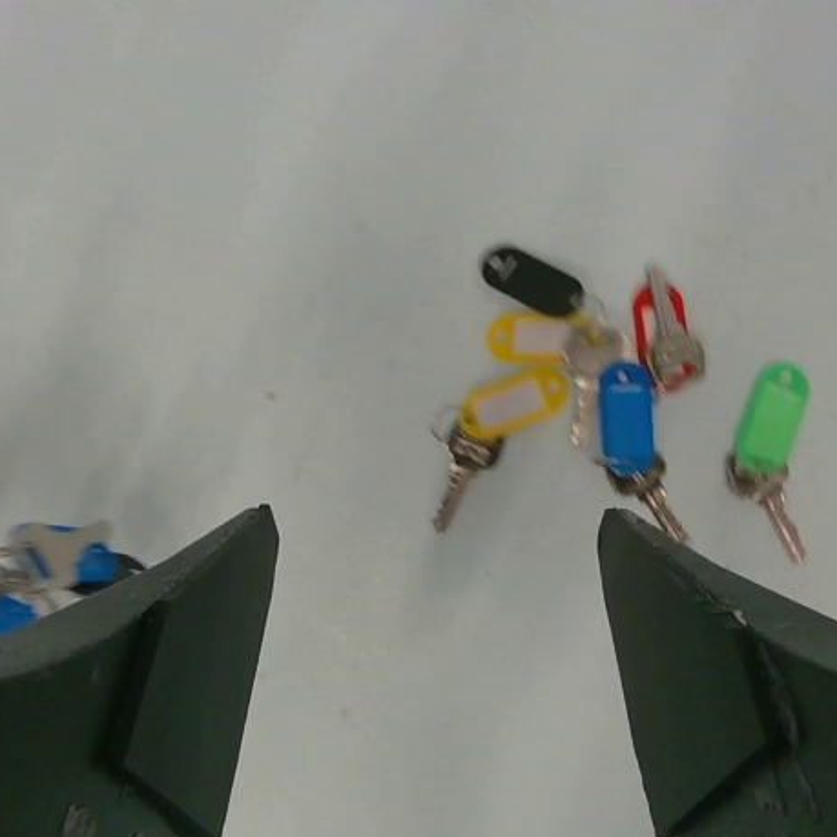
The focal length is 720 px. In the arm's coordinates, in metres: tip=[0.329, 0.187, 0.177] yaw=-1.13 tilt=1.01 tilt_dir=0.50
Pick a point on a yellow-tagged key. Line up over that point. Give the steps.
Yellow-tagged key: pixel (529, 396)
Spot straight below the gripper: (476, 523)
Error right in the picture ≈ 0.023 m
Error up in the picture ≈ 0.054 m
Picture right, in the arm's axes = (cos(yaw), sin(yaw)) = (cos(-1.13), sin(-1.13)) = (0.427, -0.904)
Picture up, in the arm's axes = (-sin(yaw), cos(yaw)) = (0.904, 0.427)
Move = error right × picture right + error up × picture up = 0.023 × (0.427, -0.904) + 0.054 × (0.904, 0.427) = (0.059, 0.002) m
New position = tip + move = (0.329, 0.187) + (0.059, 0.002) = (0.388, 0.189) m
Distance to move = √(0.059² + 0.002²) = 0.059 m
Lined up to begin with (within 0.02 m)? 0.059 ≥ 0.02, so no
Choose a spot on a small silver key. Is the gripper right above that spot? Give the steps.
Small silver key: pixel (473, 454)
Spot straight below the gripper: (476, 523)
Error right in the picture ≈ -0.001 m
Error up in the picture ≈ 0.029 m
Picture right, in the arm's axes = (cos(yaw), sin(yaw)) = (cos(-1.13), sin(-1.13)) = (0.427, -0.904)
Picture up, in the arm's axes = (-sin(yaw), cos(yaw)) = (0.904, 0.427)
Move = error right × picture right + error up × picture up = -0.001 × (0.427, -0.904) + 0.029 × (0.904, 0.427) = (0.026, 0.013) m
New position = tip + move = (0.329, 0.187) + (0.026, 0.013) = (0.355, 0.200) m
Distance to move = √(0.026² + 0.013²) = 0.029 m
Lined up (within 0.02 m)? 0.029 ≥ 0.02, so no
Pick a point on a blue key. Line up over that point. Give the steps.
Blue key: pixel (626, 383)
Spot straight below the gripper: (476, 523)
Error right in the picture ≈ 0.065 m
Error up in the picture ≈ 0.058 m
Picture right, in the arm's axes = (cos(yaw), sin(yaw)) = (cos(-1.13), sin(-1.13)) = (0.427, -0.904)
Picture up, in the arm's axes = (-sin(yaw), cos(yaw)) = (0.904, 0.427)
Move = error right × picture right + error up × picture up = 0.065 × (0.427, -0.904) + 0.058 × (0.904, 0.427) = (0.080, -0.034) m
New position = tip + move = (0.329, 0.187) + (0.080, -0.034) = (0.409, 0.153) m
Distance to move = √(0.080² + (-0.034)²) = 0.087 m
Lined up to begin with (within 0.02 m)? 0.087 ≥ 0.02, so no
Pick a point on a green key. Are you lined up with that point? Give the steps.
Green key: pixel (768, 429)
Spot straight below the gripper: (476, 523)
Error right in the picture ≈ 0.124 m
Error up in the picture ≈ 0.039 m
Picture right, in the arm's axes = (cos(yaw), sin(yaw)) = (cos(-1.13), sin(-1.13)) = (0.427, -0.904)
Picture up, in the arm's axes = (-sin(yaw), cos(yaw)) = (0.904, 0.427)
Move = error right × picture right + error up × picture up = 0.124 × (0.427, -0.904) + 0.039 × (0.904, 0.427) = (0.088, -0.095) m
New position = tip + move = (0.329, 0.187) + (0.088, -0.095) = (0.417, 0.092) m
Distance to move = √(0.088² + (-0.095)²) = 0.129 m
Lined up (within 0.02 m)? 0.129 ≥ 0.02, so no
